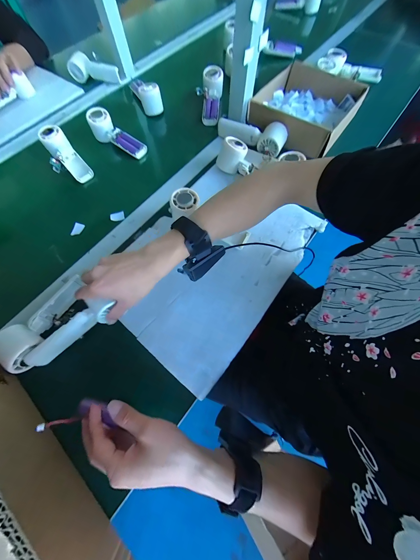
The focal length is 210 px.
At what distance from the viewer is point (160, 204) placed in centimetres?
47.2

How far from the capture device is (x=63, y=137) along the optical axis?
48.3 centimetres

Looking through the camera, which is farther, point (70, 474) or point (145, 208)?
point (145, 208)

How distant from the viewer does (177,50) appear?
0.805 m

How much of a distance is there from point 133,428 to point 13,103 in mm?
909

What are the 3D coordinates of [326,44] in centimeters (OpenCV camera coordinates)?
(42.0, -85.5, 71.8)

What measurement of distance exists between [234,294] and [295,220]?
0.202m

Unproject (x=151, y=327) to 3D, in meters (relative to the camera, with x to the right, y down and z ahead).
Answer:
(-0.098, 0.078, 0.345)

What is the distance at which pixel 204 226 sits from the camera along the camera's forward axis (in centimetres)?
35.1

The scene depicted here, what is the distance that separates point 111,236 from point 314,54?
1.016m

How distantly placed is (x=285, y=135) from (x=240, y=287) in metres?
0.369

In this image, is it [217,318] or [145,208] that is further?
[145,208]

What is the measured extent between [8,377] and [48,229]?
0.663 meters

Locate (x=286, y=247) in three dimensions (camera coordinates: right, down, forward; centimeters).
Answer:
(14.9, -6.5, 40.3)

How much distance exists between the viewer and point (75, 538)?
0.743 ft

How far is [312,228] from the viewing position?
423mm

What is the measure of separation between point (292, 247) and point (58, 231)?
2.875 ft

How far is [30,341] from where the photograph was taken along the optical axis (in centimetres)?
32.0

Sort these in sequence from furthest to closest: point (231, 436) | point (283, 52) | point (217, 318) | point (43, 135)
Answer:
point (283, 52) > point (43, 135) > point (217, 318) > point (231, 436)

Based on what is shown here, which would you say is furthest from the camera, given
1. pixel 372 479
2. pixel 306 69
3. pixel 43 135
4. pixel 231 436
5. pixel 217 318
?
pixel 306 69

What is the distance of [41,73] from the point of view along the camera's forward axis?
59.9cm

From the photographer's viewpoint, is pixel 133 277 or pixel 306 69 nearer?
pixel 133 277

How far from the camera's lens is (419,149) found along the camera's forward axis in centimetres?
20.2
